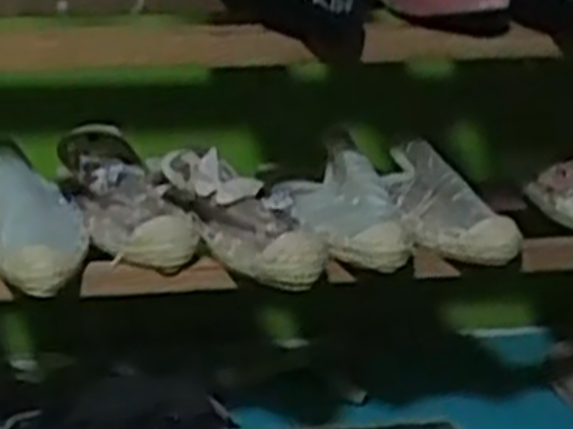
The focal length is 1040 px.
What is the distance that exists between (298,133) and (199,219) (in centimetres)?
42.1

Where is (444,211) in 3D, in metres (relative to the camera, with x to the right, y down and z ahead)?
(0.135, -0.002, 0.926)

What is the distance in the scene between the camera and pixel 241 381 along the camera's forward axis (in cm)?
120.8

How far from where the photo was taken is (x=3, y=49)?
29.62 inches

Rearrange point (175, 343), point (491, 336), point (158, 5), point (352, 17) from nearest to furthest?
point (352, 17), point (158, 5), point (175, 343), point (491, 336)

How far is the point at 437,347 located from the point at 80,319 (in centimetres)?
46.4

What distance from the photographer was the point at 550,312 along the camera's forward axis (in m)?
1.394

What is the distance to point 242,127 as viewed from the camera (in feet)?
3.983

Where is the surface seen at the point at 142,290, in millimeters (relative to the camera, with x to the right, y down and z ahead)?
(-120, 64, 862)

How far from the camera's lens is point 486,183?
1.200 meters

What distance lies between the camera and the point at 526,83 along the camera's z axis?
1.170 metres

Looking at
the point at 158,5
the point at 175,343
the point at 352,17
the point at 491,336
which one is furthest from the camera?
the point at 491,336

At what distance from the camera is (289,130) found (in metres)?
1.276

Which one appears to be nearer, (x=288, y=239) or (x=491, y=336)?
(x=288, y=239)

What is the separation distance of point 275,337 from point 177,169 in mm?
405

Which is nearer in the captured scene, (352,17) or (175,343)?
(352,17)

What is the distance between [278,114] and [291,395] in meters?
0.327

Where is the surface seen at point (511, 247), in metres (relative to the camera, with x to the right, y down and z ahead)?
(0.187, 0.029, 0.904)

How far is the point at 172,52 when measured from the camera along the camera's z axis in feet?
2.757

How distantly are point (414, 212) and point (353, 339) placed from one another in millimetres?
380

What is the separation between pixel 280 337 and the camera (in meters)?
1.250

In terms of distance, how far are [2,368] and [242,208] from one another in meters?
0.469

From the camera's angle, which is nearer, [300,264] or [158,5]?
[300,264]
